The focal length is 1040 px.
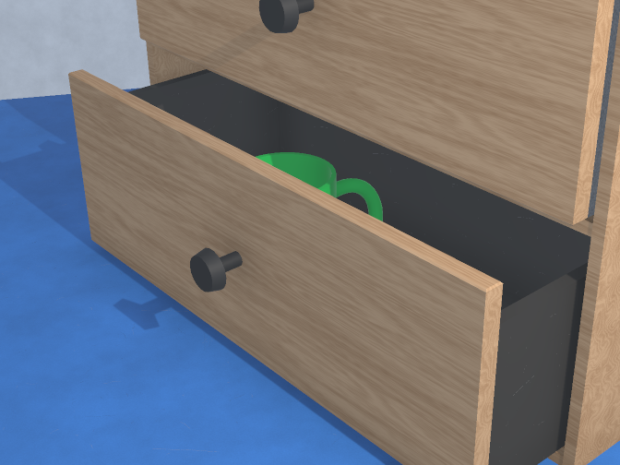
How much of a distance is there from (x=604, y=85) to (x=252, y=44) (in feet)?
0.851

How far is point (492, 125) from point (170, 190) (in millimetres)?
247

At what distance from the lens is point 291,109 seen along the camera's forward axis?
0.870 meters

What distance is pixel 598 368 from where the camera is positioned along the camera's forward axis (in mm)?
561

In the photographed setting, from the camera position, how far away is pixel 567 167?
0.502 meters

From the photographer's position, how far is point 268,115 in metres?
0.881

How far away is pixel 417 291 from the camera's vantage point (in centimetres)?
52.3

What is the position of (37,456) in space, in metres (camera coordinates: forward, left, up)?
(0.611, 0.161, -0.132)

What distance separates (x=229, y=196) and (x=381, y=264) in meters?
0.135

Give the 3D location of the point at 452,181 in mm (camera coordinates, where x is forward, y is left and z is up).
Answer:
(746, -103, 37)

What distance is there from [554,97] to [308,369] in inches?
9.12

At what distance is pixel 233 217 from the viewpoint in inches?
25.14

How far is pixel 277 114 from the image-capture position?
2.911 feet

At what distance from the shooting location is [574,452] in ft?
1.908

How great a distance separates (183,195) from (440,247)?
21.1 cm

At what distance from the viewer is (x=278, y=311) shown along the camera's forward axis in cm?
63.5

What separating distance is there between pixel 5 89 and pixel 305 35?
205.1cm

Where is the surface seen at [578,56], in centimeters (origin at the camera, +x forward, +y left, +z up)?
(47.6, -12.3, 8.1)
